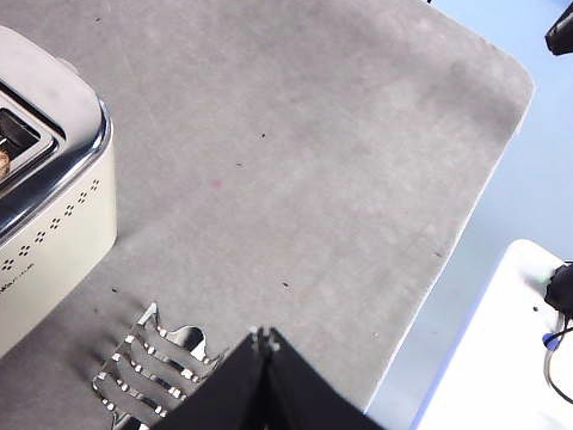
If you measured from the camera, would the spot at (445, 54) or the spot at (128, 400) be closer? The spot at (128, 400)
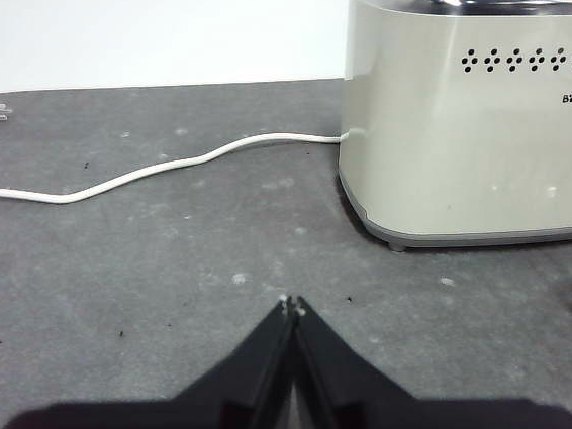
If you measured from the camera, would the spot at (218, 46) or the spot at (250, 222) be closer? The spot at (250, 222)
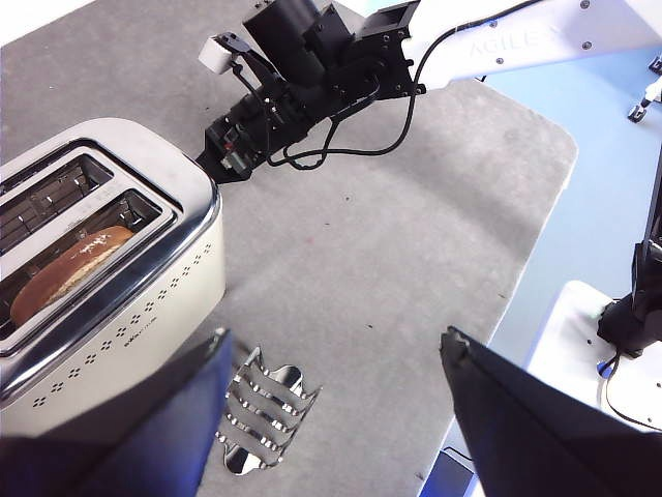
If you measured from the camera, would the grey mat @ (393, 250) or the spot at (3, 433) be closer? The spot at (3, 433)
